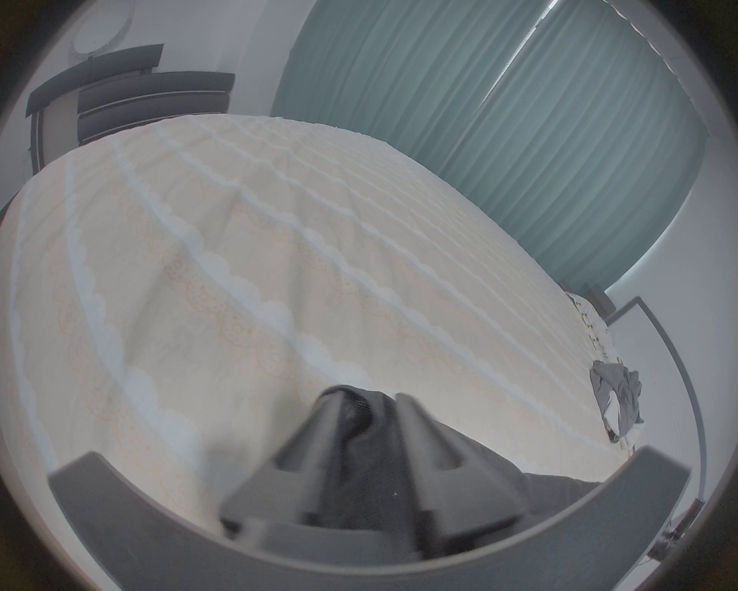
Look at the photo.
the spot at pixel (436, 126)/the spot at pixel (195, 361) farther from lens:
The spot at pixel (436, 126).
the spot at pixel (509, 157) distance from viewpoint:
984 mm.
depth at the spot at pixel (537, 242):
1179 mm.
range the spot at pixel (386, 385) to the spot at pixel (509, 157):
1602 mm.
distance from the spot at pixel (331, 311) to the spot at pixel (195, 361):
85 mm.
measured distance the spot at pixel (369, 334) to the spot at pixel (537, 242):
1690 mm.
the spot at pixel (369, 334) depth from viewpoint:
135 mm.
